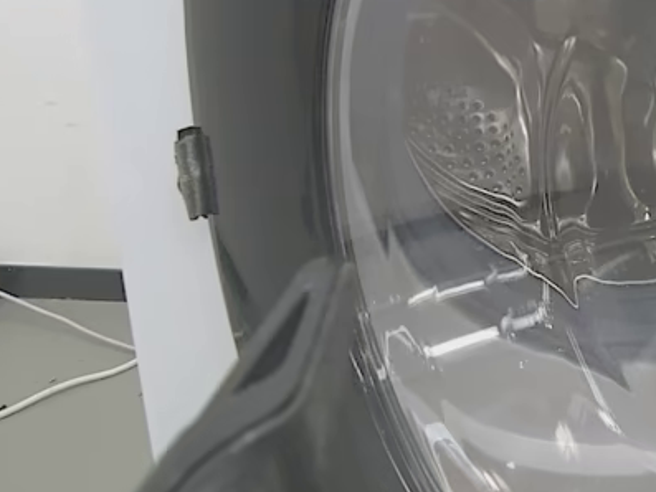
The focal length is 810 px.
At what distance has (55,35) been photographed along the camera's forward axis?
110.1 cm

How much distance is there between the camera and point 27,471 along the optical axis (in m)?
0.95

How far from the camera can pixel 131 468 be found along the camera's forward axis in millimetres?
942

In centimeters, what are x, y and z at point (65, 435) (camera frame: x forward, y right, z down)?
(100.3, -28.5, 21.1)

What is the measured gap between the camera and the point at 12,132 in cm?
118.1

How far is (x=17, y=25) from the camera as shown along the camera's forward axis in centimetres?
110.5

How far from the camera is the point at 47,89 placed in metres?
1.14

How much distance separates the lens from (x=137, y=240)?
500mm

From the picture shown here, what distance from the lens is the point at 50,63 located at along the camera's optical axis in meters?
1.12

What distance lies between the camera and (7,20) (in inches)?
43.55
